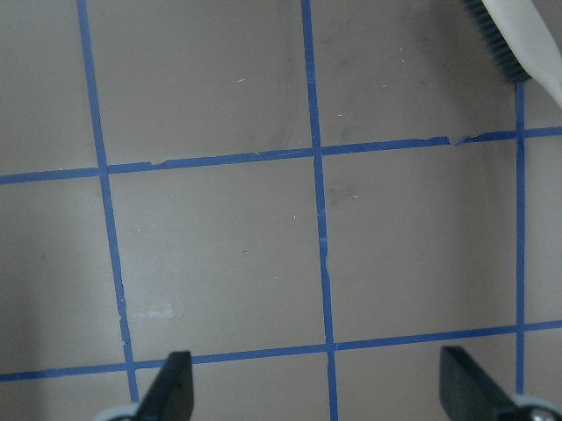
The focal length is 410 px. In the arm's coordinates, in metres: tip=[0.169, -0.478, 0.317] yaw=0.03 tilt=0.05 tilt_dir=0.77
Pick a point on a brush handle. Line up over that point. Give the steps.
Brush handle: pixel (523, 30)
Going straight down, the gripper lands at: (285, 242)
Gap right in the picture ~ 0.242 m
Gap up in the picture ~ 0.216 m
Picture right, in the arm's axes = (cos(yaw), sin(yaw)) = (cos(0.03), sin(0.03)) = (1.000, 0.030)
Picture up, in the arm's axes = (-sin(yaw), cos(yaw)) = (-0.030, 1.000)
Move = gap right * picture right + gap up * picture up = 0.242 * (1.000, 0.030) + 0.216 * (-0.030, 1.000) = (0.236, 0.223) m
Goal = tip + move = (0.169, -0.478) + (0.236, 0.223) = (0.405, -0.255) m
Distance to move = sqrt(0.236**2 + 0.223**2) = 0.325 m
Lined up before the move (within 0.02 m)? 0.325 >= 0.02, so no
